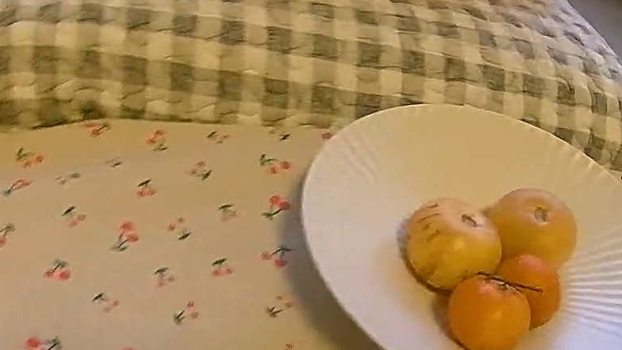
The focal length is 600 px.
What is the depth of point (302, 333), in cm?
28.6
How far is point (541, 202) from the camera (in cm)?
31.1
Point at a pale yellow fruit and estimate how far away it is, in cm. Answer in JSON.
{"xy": [450, 238], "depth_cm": 28.7}
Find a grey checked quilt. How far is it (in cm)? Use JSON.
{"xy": [58, 29], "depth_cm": 33.2}
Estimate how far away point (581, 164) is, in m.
0.36
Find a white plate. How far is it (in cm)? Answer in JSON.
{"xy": [614, 332], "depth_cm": 28.5}
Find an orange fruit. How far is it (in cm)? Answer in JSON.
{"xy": [490, 314], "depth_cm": 25.6}
